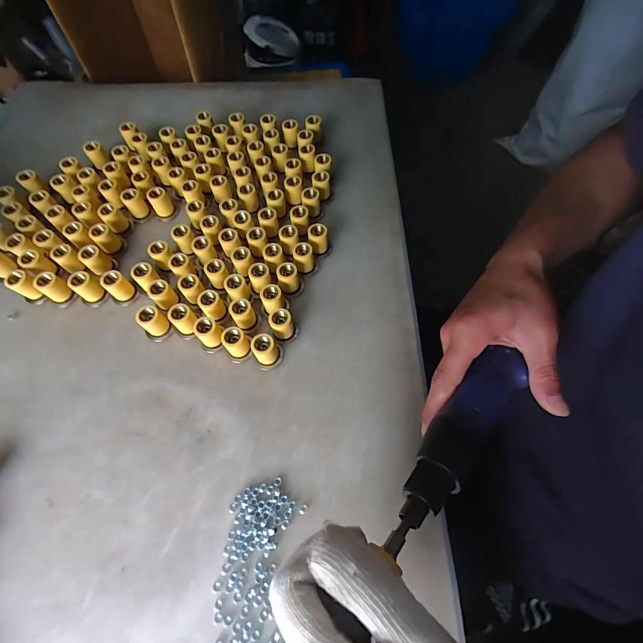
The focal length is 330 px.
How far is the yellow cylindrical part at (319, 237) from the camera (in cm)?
38.4
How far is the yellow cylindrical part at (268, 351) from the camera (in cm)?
32.5
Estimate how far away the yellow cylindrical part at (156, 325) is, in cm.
34.0
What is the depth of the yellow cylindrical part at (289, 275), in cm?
36.3
